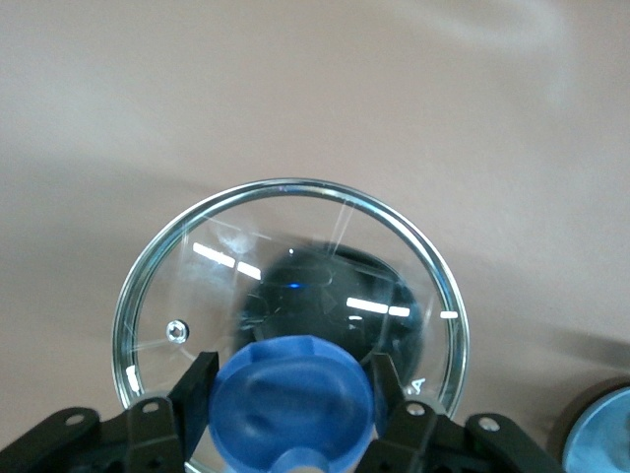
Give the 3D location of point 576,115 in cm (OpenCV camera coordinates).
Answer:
(28.2, -13.6, 41.3)

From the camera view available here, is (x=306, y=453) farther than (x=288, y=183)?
No

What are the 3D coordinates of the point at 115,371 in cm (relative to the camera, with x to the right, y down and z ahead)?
(-10.1, 6.5, 18.8)

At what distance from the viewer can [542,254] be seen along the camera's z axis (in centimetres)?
42.8

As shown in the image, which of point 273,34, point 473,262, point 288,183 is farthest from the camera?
point 473,262

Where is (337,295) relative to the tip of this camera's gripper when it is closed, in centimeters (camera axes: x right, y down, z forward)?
(2.2, -2.9, 7.3)

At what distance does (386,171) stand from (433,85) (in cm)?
10.3

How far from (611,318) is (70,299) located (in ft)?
1.984

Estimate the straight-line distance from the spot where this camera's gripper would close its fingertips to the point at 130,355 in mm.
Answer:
86

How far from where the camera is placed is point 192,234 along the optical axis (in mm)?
198

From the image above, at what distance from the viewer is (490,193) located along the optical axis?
41.6 centimetres

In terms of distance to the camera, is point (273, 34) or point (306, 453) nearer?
point (306, 453)

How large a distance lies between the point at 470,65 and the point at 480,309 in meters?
0.265

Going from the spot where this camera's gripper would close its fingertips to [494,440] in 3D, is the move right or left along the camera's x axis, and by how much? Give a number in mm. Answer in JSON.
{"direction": "right", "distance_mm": 56}

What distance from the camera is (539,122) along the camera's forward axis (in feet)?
1.348

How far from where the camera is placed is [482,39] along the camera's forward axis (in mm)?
397

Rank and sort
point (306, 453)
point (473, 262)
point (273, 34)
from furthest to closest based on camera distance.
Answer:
point (473, 262) → point (273, 34) → point (306, 453)

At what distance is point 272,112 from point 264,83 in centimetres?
3.0

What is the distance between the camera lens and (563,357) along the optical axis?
0.443 metres

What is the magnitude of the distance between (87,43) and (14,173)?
0.486 ft

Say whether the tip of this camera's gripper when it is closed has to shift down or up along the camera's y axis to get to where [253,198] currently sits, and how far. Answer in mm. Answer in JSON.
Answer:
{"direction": "up", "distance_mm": 83}

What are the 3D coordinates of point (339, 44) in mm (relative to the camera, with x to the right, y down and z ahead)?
(21, -200, 387)

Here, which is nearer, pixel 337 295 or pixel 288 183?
pixel 288 183

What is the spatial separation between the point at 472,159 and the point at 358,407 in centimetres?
34.2

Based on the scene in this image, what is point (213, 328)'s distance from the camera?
0.777ft

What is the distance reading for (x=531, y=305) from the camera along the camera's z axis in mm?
433

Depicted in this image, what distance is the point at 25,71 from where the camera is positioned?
1.209ft
